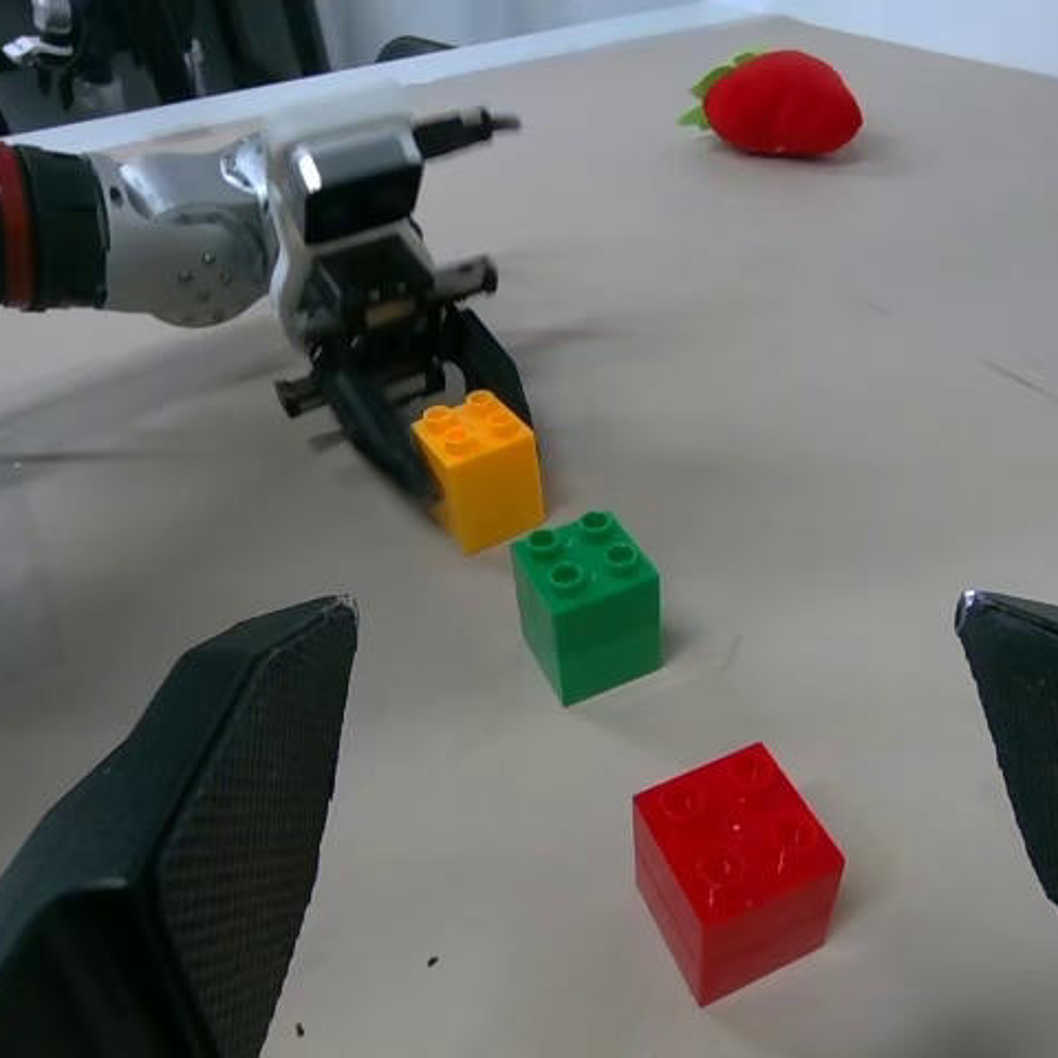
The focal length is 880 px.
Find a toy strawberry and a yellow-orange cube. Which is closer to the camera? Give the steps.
Toy strawberry: at (774, 100), depth ~ 52.4 cm
Yellow-orange cube: at (481, 450), depth ~ 26.6 cm
Comparison: 26.6 < 52.4
Answer: yellow-orange cube
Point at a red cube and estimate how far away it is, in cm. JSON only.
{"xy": [741, 865], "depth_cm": 15.7}
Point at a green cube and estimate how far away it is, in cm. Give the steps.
Location: (589, 585)
Opposite edges: (561, 528), (621, 682)
Apparent span = sqrt((621 - 561)**2 + (682 - 528)**2) = 165 px
Real span ~ 4.5 cm
Distance from the camera = focal length * real span / apparent span = 880 * 4.5 / 165 = 24.0 cm
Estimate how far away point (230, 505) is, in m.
0.315
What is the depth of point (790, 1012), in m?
0.173
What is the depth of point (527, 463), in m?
0.275
